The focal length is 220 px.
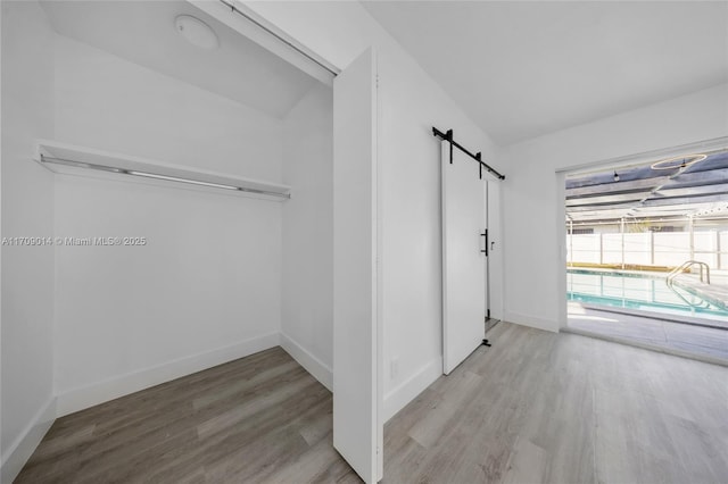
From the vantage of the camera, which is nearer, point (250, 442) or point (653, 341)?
point (250, 442)

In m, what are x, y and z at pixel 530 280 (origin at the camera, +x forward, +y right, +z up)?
(3.10, 2.35, -0.54)

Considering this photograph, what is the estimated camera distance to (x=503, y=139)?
315 centimetres

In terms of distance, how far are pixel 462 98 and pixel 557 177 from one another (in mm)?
1816

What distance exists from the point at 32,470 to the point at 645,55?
4.74m

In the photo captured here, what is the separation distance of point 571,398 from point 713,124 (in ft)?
9.55

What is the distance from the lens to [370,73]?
3.39ft

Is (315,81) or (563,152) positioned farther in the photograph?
(563,152)

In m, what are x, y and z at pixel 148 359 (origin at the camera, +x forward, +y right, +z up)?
(1.75, -1.71, -0.93)

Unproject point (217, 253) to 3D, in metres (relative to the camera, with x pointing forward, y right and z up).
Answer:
(2.12, -1.40, -0.11)

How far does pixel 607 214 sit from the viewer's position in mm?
5852

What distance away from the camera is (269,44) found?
3.67 feet

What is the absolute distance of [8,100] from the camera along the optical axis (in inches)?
42.6

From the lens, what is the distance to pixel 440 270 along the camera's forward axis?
6.71 ft

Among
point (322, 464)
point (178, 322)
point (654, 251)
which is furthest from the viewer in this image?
point (654, 251)

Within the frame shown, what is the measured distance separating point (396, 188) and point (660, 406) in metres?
2.47

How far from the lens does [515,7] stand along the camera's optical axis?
142 centimetres

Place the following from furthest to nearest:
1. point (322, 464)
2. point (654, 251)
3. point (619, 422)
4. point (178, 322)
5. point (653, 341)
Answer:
point (654, 251)
point (653, 341)
point (178, 322)
point (619, 422)
point (322, 464)

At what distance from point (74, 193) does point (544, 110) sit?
14.1ft

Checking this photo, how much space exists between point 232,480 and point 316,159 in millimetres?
2140

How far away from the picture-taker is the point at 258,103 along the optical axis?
2.26 m

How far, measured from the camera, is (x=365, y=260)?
106cm
